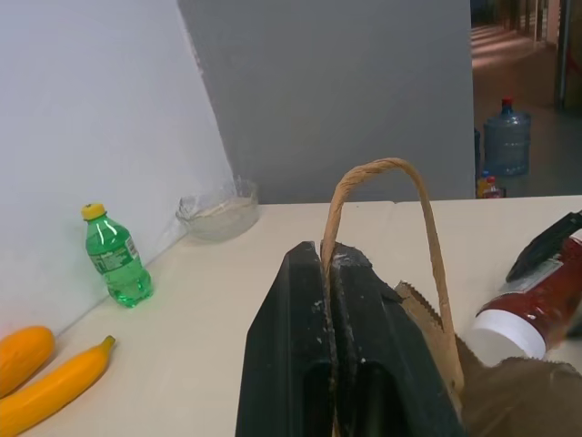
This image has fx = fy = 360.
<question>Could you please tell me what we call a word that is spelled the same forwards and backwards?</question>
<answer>It is called a palindrome.</answer>
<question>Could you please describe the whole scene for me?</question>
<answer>A dark gripper reaches over a pale tabletop, holding a tan, cord-like handle that seems to belong to a brown paper bag. A green bottle, a clear bowl and yellow-orange produce-like items are on the left, and a dark red container with a white lid lies on the right. Behind the table are a grey panel and a dim area with a large blue water jug.</answer>
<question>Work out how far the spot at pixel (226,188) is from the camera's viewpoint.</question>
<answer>81.0 cm</answer>
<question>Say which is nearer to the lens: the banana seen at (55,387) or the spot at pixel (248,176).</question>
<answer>the banana seen at (55,387)</answer>
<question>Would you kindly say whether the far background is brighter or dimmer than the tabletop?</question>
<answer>The far background is mostly dimmer than the tabletop.</answer>
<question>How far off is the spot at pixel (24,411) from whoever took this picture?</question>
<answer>37.0 cm</answer>
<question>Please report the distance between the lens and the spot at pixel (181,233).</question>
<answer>72.3 cm</answer>
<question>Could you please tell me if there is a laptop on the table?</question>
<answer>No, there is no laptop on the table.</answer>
